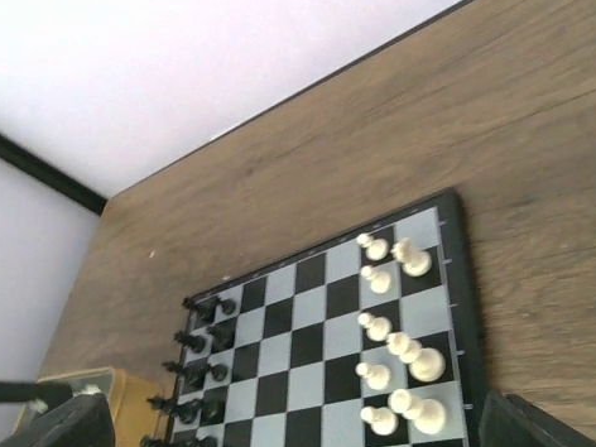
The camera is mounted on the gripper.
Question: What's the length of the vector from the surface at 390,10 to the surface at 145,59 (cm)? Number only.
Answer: 30.8

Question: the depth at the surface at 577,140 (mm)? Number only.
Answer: 328

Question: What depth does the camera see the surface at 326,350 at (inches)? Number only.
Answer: 13.8

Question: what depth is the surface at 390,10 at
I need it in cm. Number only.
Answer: 53.5

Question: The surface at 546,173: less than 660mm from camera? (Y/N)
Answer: Y

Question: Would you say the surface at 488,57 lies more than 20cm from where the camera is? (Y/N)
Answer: Y

